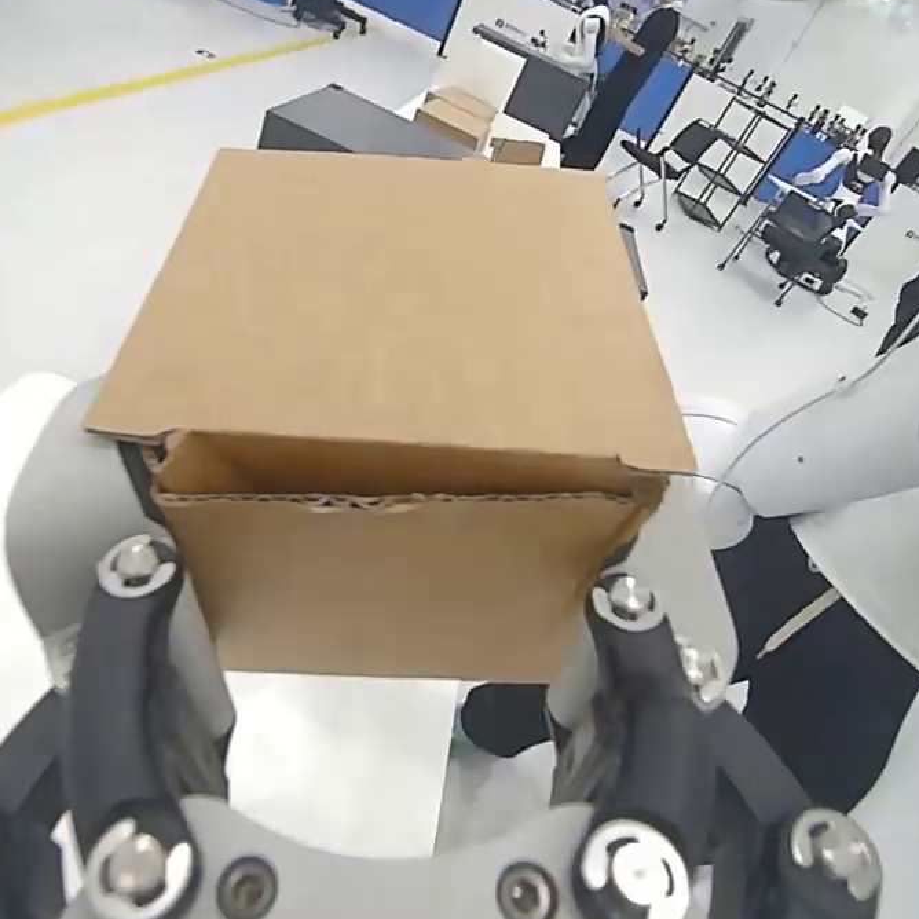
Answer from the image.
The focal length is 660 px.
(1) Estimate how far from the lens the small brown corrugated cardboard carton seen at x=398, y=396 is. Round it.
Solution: 10 cm
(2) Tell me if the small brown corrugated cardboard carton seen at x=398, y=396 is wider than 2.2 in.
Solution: Yes
